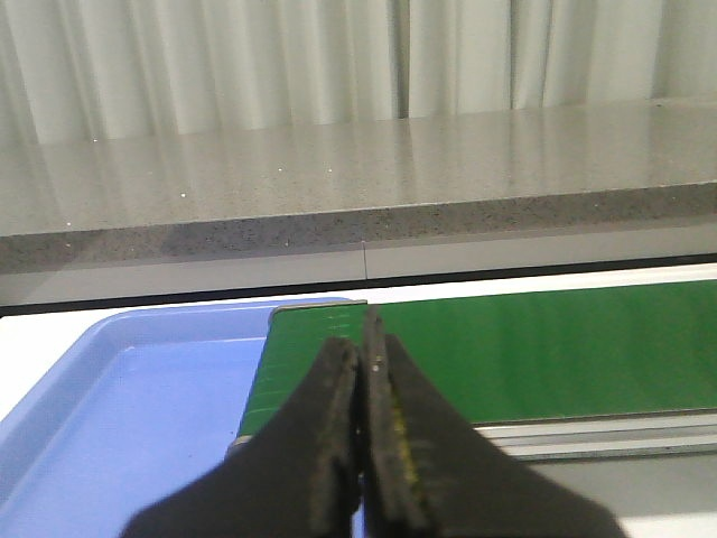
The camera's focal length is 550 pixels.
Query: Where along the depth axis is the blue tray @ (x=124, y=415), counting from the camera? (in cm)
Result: Close to 43.8 centimeters.
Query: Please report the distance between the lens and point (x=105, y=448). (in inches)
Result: 15.8 inches or so.
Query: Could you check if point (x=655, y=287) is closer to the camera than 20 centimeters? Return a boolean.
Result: false
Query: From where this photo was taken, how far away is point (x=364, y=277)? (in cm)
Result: 63.4 centimeters or so.
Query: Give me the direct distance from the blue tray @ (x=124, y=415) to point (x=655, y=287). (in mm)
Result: My estimate is 429 millimeters.
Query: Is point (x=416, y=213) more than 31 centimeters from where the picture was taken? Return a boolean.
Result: true
